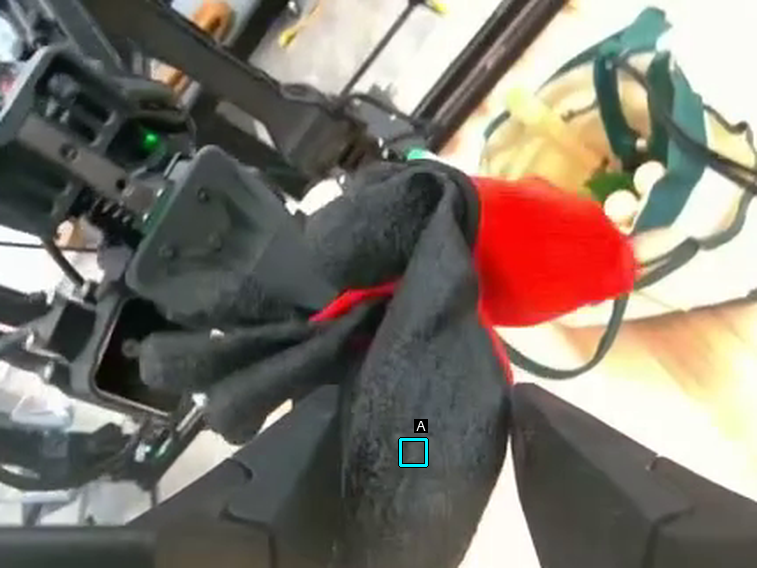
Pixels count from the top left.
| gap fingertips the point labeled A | 12 mm |
